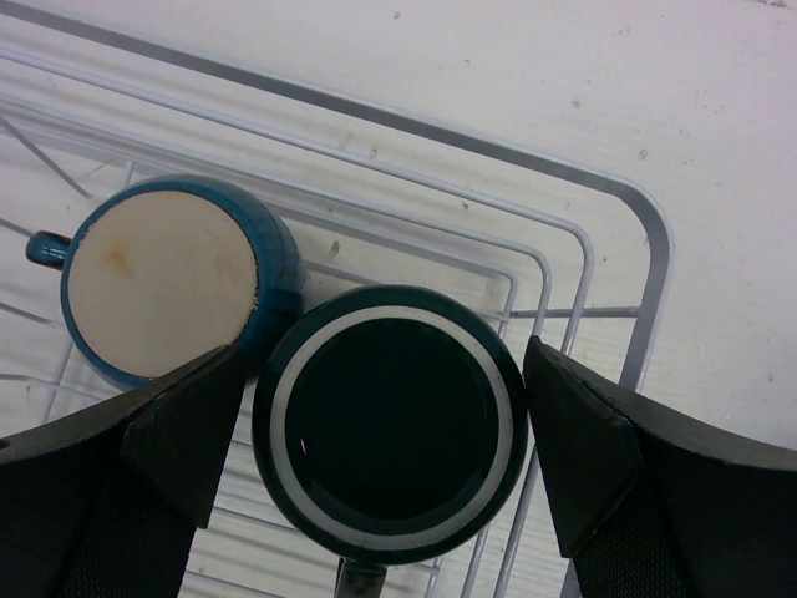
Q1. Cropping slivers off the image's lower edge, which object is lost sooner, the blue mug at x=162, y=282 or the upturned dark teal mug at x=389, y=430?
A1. the upturned dark teal mug

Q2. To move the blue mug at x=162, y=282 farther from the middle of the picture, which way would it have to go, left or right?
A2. left

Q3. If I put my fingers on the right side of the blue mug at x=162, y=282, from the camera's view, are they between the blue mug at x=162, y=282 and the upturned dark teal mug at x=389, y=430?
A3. yes

